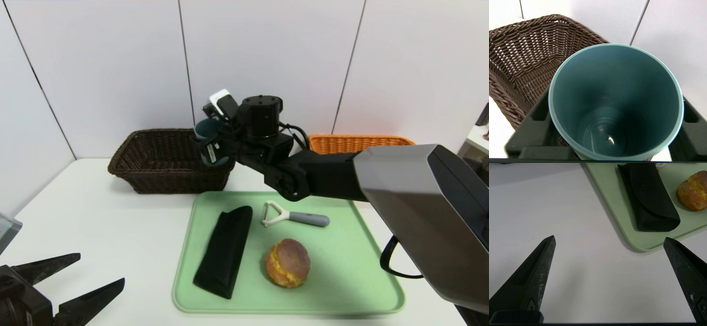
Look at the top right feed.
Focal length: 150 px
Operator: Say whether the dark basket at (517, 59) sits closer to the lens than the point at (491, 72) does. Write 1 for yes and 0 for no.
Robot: 0
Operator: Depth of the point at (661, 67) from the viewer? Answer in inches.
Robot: 3.2 in
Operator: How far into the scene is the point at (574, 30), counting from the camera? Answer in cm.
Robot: 30.4 cm
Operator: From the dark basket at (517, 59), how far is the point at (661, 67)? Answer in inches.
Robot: 11.0 in
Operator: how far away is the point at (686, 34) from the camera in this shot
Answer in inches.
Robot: 7.3 in
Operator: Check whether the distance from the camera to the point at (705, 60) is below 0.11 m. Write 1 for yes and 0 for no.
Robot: 0
